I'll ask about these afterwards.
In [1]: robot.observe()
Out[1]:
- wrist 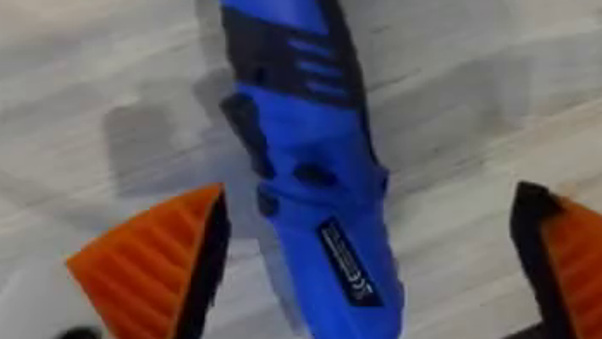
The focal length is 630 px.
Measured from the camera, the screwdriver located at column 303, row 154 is 238mm away.
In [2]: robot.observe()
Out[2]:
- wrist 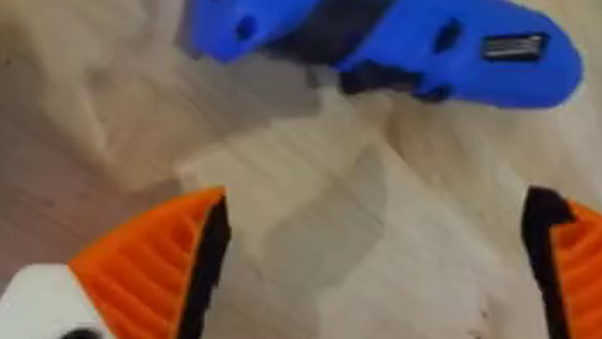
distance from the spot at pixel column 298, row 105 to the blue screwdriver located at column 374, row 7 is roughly 52mm
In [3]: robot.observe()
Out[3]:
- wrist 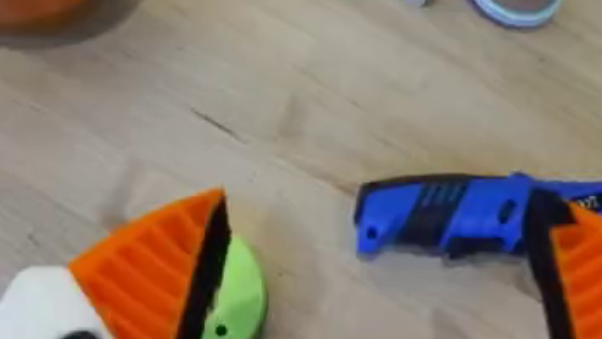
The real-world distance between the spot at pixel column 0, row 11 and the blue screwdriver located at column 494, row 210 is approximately 304mm.
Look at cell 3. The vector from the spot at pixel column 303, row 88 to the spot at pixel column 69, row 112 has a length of 144mm.
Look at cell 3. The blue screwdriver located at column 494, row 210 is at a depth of 366mm.
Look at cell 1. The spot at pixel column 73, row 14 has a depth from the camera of 237mm.
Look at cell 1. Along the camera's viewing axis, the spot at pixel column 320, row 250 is 252mm out.
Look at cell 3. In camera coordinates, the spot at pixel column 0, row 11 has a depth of 371mm.
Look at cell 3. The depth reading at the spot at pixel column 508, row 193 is 372mm.
